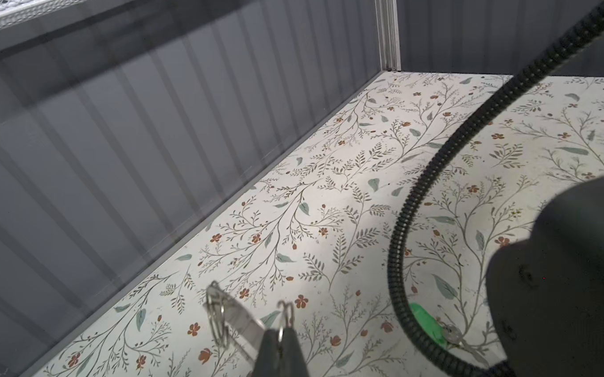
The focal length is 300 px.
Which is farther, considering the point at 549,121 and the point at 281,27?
the point at 281,27

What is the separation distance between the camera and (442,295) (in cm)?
34.0

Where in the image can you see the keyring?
[237, 321]

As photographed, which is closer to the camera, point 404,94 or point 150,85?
point 150,85

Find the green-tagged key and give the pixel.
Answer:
(425, 324)

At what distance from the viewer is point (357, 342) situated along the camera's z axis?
0.33 metres

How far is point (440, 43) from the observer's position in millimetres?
757

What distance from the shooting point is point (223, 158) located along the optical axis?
1.859 feet

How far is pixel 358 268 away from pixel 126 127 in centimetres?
38.3

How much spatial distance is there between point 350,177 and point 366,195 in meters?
0.05

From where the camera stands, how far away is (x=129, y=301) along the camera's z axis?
439 millimetres

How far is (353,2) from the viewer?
0.71 meters

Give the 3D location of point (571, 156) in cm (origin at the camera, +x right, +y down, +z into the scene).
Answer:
(36.4, -4.2, 43.7)

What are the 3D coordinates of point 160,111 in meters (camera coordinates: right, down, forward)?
(-0.227, -0.115, 0.456)

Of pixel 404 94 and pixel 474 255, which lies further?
pixel 404 94

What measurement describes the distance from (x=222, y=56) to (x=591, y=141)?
567mm

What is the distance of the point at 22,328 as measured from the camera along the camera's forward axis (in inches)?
15.80

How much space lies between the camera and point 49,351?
42.8 centimetres

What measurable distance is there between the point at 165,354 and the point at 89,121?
0.31 meters
